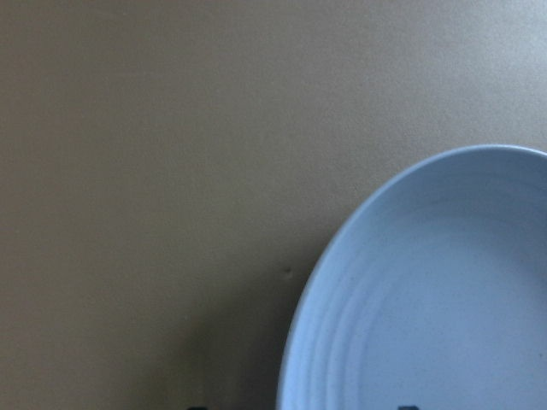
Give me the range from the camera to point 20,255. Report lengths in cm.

14.7

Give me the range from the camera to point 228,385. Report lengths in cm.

16.1

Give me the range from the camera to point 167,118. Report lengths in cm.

17.0

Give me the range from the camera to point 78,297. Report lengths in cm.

15.1

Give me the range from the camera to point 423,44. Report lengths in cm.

21.4

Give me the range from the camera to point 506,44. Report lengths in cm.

23.1

